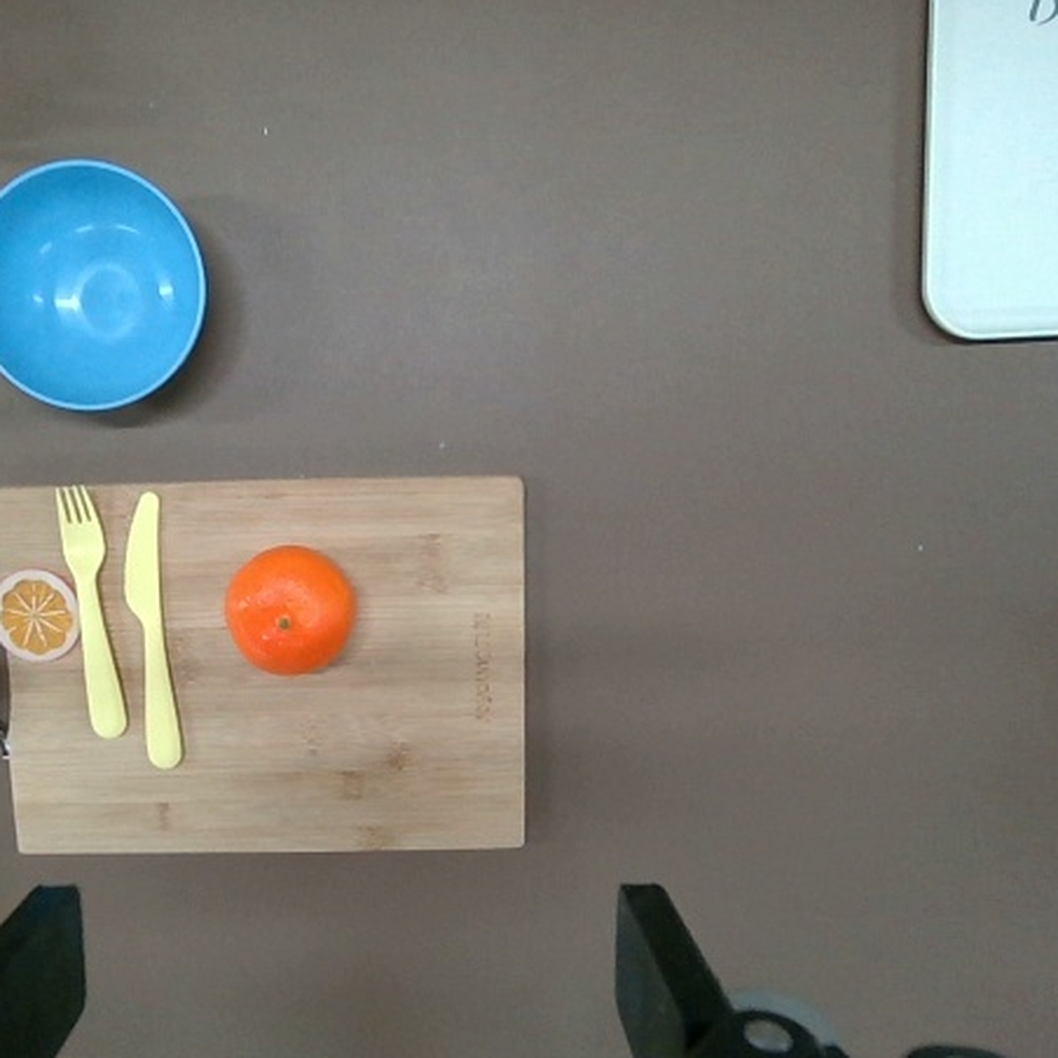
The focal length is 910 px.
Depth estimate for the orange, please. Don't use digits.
five hundred six millimetres

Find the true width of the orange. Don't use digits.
seventy-five millimetres

